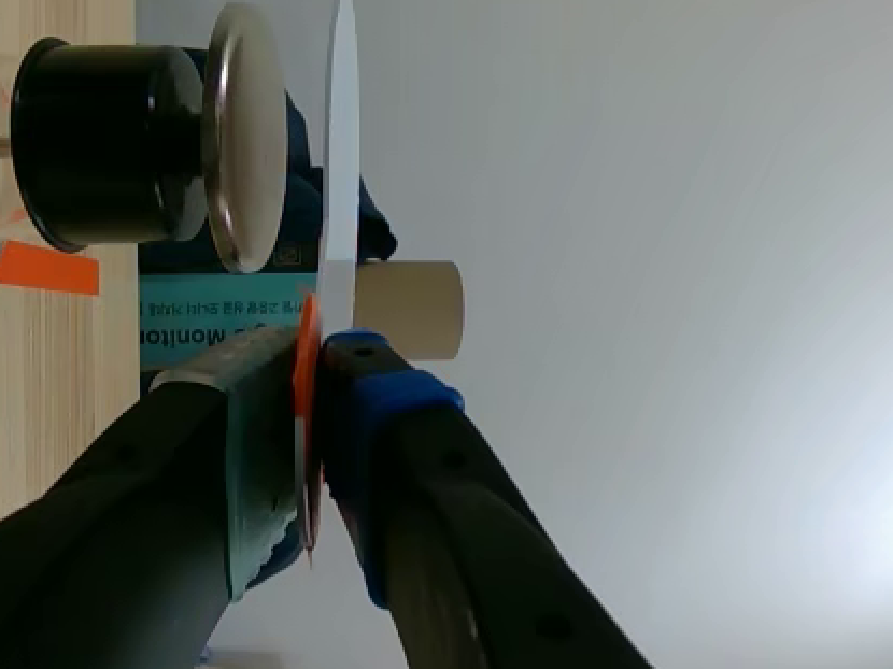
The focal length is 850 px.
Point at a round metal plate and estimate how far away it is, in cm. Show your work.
Pixel: (235, 138)
Edges: (245, 5), (245, 272)
Apparent size = 272 − 5 = 267 px
Physical size ≈ 4.7 cm
Depth = focal length × physical size ÷ apparent size = 850 × 4.7 ÷ 267 = 15.0 cm
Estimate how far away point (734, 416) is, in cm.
140.4
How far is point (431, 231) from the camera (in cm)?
118.2
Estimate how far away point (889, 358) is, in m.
1.295
